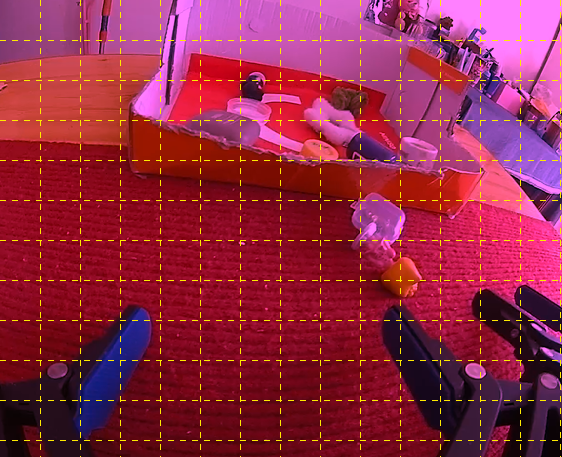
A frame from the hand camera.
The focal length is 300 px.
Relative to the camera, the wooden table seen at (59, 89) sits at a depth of 9.8 in.
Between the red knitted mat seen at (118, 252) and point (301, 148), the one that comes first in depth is the red knitted mat seen at (118, 252).
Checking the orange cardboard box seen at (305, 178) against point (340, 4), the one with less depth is the orange cardboard box seen at (305, 178).
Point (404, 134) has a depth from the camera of 13.0 in.
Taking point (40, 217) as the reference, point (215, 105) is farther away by 5.3 in.
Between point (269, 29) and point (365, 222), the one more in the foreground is point (365, 222).
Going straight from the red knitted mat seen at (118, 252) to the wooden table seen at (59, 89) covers 10.4 in.
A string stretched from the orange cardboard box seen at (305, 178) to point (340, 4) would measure 48.7 in.
